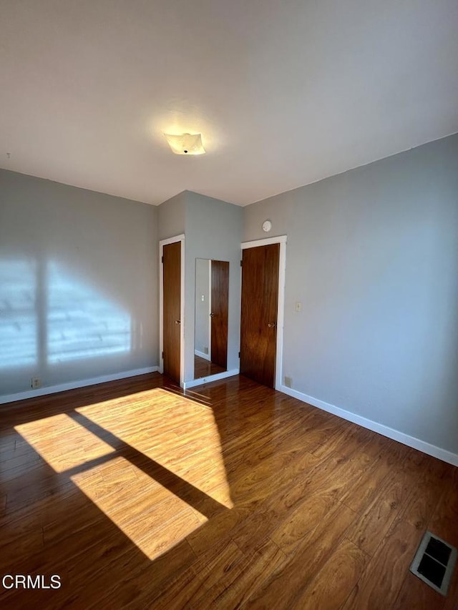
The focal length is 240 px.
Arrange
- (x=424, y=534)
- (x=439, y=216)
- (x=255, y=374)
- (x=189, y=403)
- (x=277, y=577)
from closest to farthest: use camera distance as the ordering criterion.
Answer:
(x=277, y=577) < (x=424, y=534) < (x=439, y=216) < (x=189, y=403) < (x=255, y=374)

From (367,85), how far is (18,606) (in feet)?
10.6

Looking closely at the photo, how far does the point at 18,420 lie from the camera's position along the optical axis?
249 centimetres

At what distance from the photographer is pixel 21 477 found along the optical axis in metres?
1.78

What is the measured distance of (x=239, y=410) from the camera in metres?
2.81

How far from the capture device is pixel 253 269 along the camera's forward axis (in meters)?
3.63

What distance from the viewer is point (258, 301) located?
3.57m

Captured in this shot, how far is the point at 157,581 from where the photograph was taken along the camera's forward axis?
1.17 m

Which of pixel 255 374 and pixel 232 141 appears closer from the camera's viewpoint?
pixel 232 141

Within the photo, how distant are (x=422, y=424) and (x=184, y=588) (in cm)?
217

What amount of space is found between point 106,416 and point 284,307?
2426mm

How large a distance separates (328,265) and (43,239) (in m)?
3.38

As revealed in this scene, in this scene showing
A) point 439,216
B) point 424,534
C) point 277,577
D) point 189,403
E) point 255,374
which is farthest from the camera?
point 255,374

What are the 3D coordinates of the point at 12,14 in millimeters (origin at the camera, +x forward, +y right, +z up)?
(1119, -994, 1334)

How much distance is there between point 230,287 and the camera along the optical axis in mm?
3766

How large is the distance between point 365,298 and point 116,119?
2656mm

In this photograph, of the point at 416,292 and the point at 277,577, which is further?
the point at 416,292

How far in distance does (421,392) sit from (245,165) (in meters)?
2.69

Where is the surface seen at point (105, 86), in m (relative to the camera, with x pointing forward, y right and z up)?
(1.51, -0.76, 1.35)

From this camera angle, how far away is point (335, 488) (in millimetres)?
1759

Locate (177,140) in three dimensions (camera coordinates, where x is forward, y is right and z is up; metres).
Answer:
(1.95, -0.42, 1.32)

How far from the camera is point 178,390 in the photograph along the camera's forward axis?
10.9 ft
